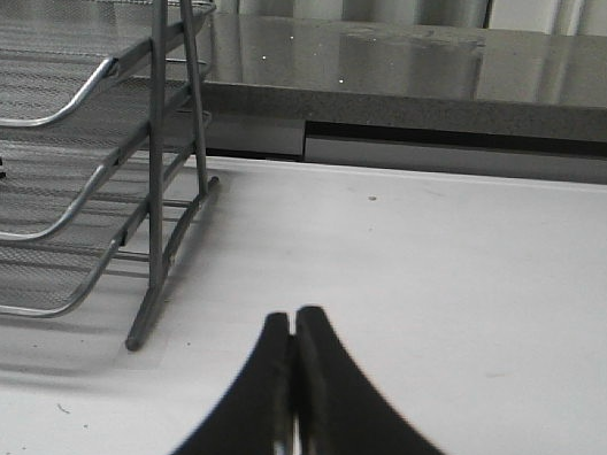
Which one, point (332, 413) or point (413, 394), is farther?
point (413, 394)

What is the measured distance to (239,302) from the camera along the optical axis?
1.447 feet

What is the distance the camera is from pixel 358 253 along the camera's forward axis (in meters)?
0.516

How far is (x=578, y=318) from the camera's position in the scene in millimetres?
450

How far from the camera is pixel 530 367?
1.306 feet

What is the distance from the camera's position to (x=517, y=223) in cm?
58.6

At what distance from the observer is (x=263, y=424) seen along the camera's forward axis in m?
0.074

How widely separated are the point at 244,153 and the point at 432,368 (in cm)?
40.2

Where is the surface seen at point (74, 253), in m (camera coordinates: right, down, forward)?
(-0.187, 0.021, 0.460)

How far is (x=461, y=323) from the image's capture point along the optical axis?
436 millimetres

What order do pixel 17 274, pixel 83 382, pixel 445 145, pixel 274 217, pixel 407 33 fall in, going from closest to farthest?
pixel 83 382
pixel 17 274
pixel 274 217
pixel 445 145
pixel 407 33

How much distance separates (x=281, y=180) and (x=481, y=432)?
37.1 cm

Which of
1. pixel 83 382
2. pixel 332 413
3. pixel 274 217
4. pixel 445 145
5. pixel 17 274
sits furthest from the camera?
pixel 445 145

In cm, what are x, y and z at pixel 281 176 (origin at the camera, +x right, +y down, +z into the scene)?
(-2.6, -6.0, 65.6)

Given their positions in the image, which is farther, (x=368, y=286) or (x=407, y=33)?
(x=407, y=33)

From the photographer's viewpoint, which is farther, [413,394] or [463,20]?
[463,20]

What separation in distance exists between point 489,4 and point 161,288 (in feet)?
3.066

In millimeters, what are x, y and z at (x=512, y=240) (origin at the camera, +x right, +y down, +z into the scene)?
(200, 12, 553)

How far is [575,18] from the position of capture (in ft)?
3.524

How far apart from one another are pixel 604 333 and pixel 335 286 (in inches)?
7.97

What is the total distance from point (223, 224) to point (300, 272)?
107mm

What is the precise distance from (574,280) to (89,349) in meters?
0.395

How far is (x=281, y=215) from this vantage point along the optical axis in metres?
0.572
